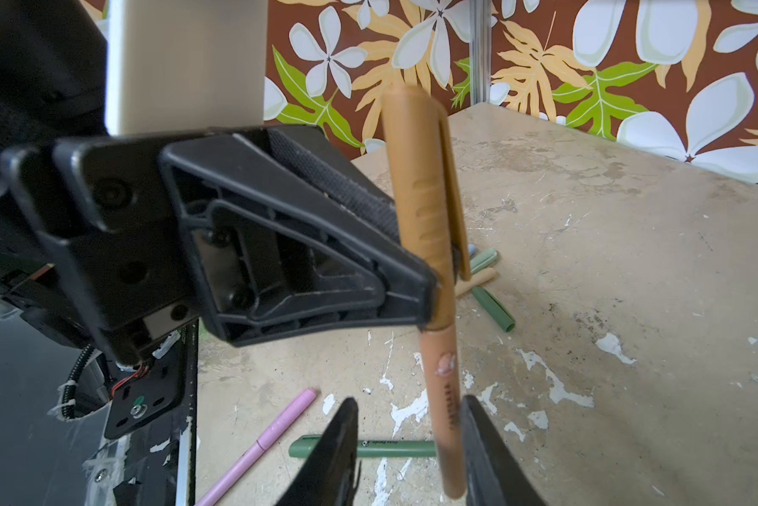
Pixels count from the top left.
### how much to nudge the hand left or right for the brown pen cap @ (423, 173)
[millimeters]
right 5 mm

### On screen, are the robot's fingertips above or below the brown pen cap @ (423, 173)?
below

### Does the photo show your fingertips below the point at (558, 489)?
no

